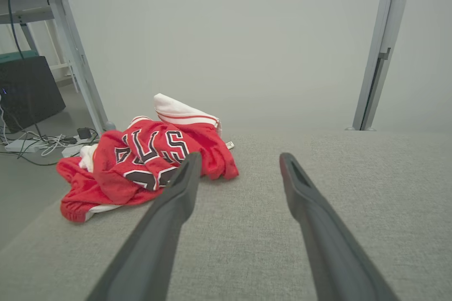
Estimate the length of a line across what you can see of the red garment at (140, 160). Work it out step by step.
True size ≈ 20.2 cm
Endpoints: (69, 182), (219, 137)
Size in pixels = √((219 - 69)² + (182 - 137)²) = 157 px
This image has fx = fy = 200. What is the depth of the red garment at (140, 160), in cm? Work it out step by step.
Distance from the camera = focal length × true size / size in pixels = 200 × 20.2 / 157 = 25.7 cm
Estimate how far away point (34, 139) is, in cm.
137.2
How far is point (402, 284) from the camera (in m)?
0.17
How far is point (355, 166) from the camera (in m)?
0.31
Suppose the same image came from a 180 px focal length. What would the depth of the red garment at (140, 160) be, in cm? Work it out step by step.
Distance from the camera = focal length × true size / size in pixels = 180 × 20.2 / 157 = 23.2 cm
